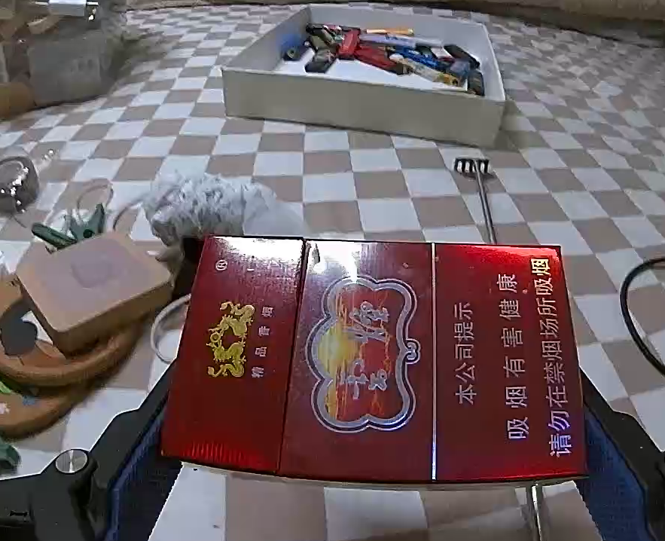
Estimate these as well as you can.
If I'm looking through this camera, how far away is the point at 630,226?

Looks like 310 mm.

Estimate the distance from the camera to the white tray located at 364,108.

Somewhere near 401 mm.

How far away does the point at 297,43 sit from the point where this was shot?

The camera is 586 mm from the point at 297,43.

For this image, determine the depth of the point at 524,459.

The camera is 79 mm from the point at 524,459.

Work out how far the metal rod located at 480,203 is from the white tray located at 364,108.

Close to 144 mm.

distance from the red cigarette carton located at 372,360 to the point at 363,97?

Close to 347 mm.

